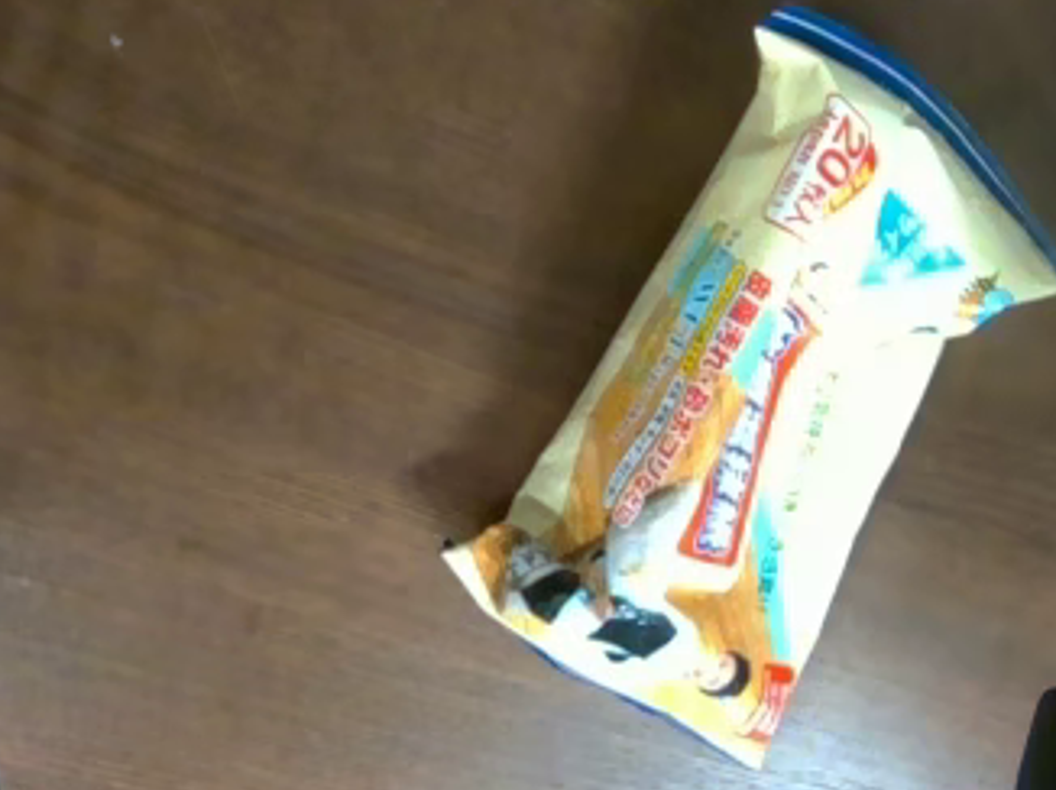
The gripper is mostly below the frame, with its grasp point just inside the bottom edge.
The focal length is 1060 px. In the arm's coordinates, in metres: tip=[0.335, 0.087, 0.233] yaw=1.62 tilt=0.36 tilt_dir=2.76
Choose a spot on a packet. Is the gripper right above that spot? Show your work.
Packet: at (860, 241)
Going straight down, the gripper lands at: (393, 387)
Gap right in the picture: about 0.134 m
Gap up in the picture: about 0.048 m
Picture right, in the arm's axes = (cos(yaw), sin(yaw)) = (cos(1.62), sin(1.62)) = (-0.049, 0.999)
Picture up, in the arm's axes = (-sin(yaw), cos(yaw)) = (-0.999, -0.049)
Move = gap right * picture right + gap up * picture up = 0.134 * (-0.049, 0.999) + 0.048 * (-0.999, -0.049) = (-0.055, 0.132) m
New position = tip + move = (0.335, 0.087) + (-0.055, 0.132) = (0.280, 0.219) m
Length of the move = sqrt((-0.055)^2 + 0.132^2) = 0.143 m
Lined up (within 0.02 m)? 0.143 >= 0.02, so no
